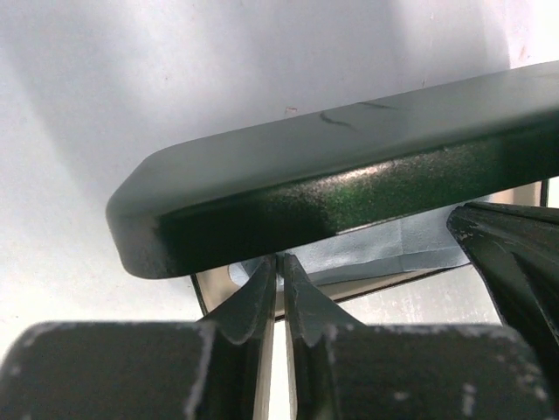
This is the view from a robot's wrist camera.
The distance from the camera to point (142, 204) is 6 centimetres.
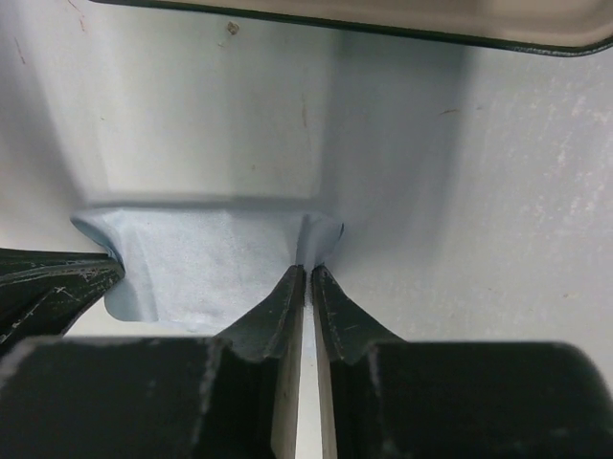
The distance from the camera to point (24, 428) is 3 centimetres.
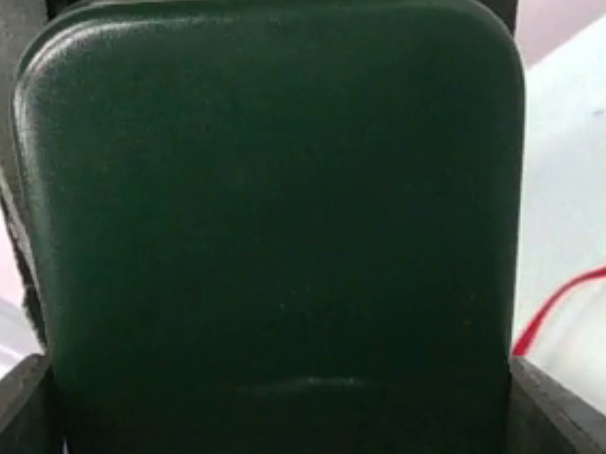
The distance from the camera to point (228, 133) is 11 centimetres.
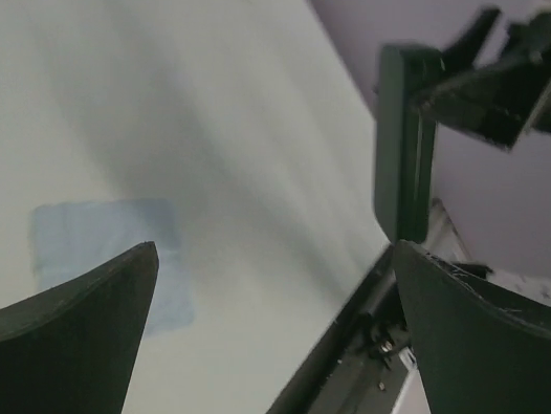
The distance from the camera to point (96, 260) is 38 centimetres.
